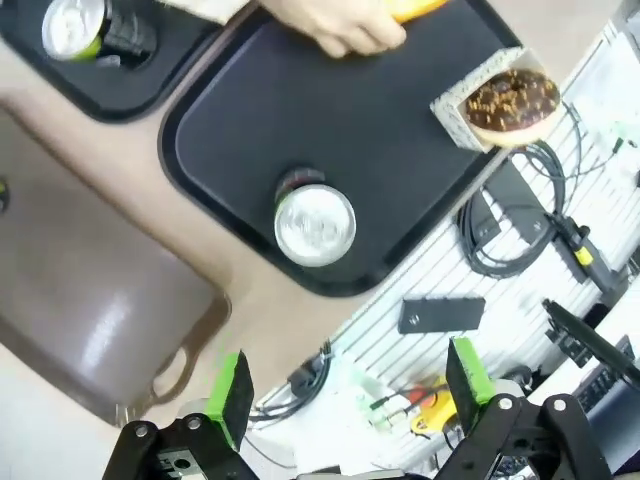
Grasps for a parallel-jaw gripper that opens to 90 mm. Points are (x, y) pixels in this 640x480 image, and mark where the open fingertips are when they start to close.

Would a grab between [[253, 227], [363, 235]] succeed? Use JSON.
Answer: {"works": true}

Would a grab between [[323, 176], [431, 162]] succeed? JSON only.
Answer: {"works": false, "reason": "finger_hits_object"}

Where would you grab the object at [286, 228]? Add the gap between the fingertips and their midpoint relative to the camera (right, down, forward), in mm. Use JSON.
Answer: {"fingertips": [[262, 231], [360, 198]], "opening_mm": 73, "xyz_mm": [-6, -21, 254]}

